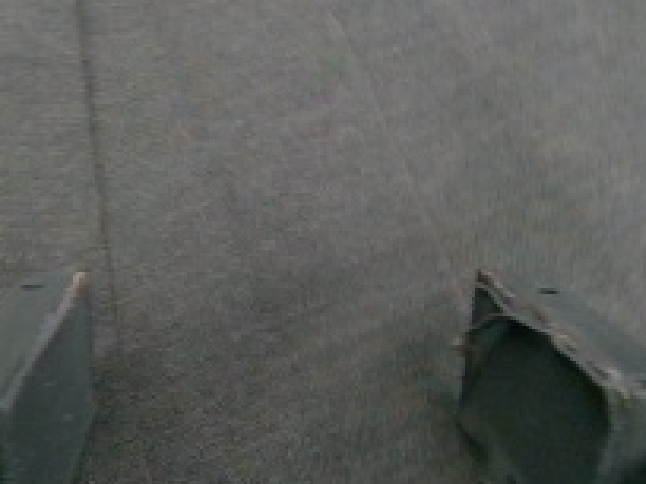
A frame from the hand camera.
<question>camera to the surface at column 159, row 194 distance pls
(in cm)</question>
<answer>About 12.3 centimetres</answer>
<question>Where along the depth axis is the surface at column 277, row 305, counting from the camera, in cm?</question>
<answer>About 11.7 centimetres</answer>
<question>Find the depth of the surface at column 495, row 238. (in cm)</question>
<answer>About 13.3 centimetres</answer>
<question>Depth reading at the surface at column 68, row 425, in cm?</question>
<answer>About 7.7 centimetres</answer>
<question>Check which of the surface at column 289, row 327 and the surface at column 172, row 479 is farther from the camera.</question>
<answer>The surface at column 289, row 327</answer>
